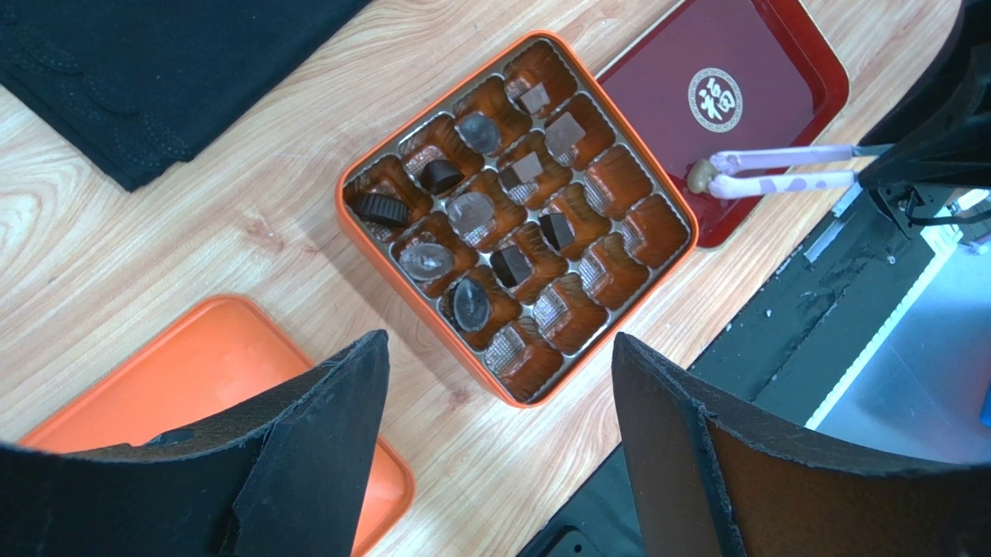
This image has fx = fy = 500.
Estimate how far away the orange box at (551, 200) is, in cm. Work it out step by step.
Actual span ≈ 18.9 cm
Opposite edges: (414, 310), (636, 133)
Apparent span = sqrt((636 - 414)^2 + (310 - 133)^2) = 284 px
Depth = focal length * actual span / apparent span = 500 * 18.9 / 284 = 33.3 cm
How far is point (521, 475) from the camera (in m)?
0.37
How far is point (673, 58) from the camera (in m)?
0.42
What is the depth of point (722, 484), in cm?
7.3
